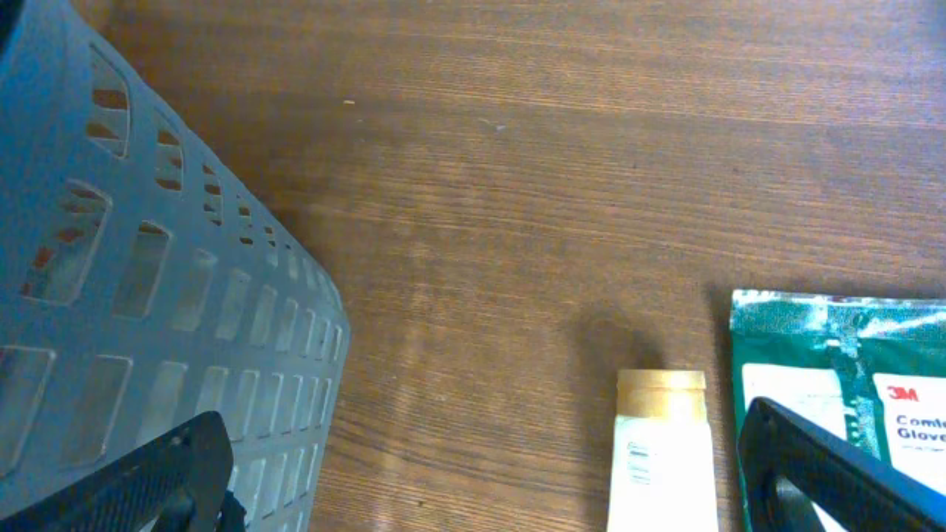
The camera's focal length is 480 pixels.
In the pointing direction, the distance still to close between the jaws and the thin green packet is 6.2 inches.
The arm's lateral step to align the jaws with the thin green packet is 8.4 inches right.
